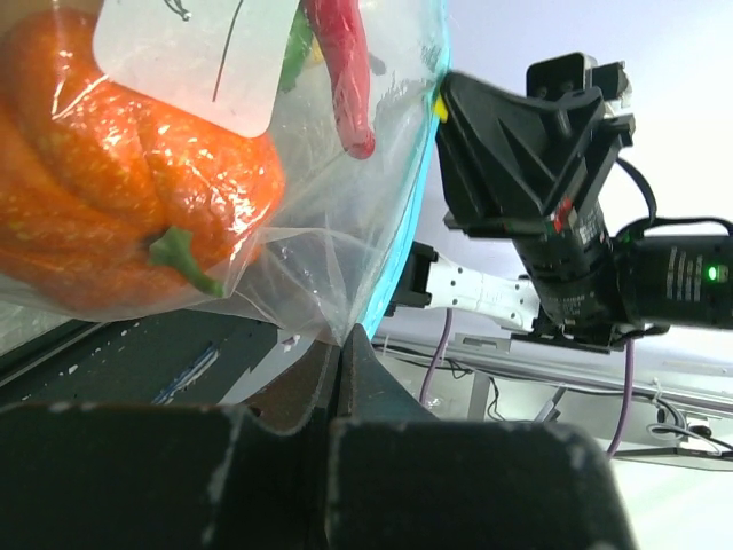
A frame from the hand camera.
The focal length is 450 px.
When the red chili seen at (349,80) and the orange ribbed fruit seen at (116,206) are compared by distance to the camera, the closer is the orange ribbed fruit.
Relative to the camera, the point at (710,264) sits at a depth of 24.5 centimetres.
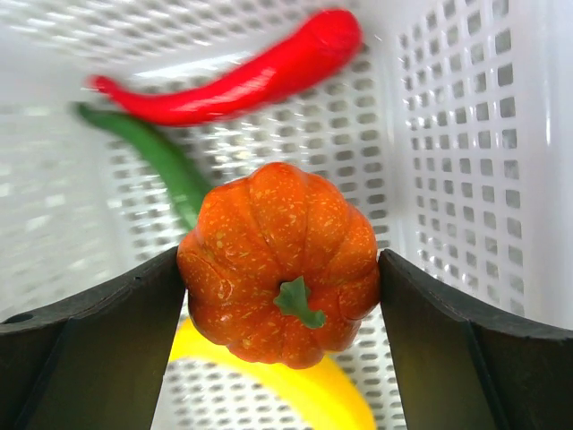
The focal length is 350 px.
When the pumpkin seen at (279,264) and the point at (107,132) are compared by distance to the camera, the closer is the pumpkin seen at (279,264).
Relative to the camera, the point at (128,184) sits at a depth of 23.2 centimetres.
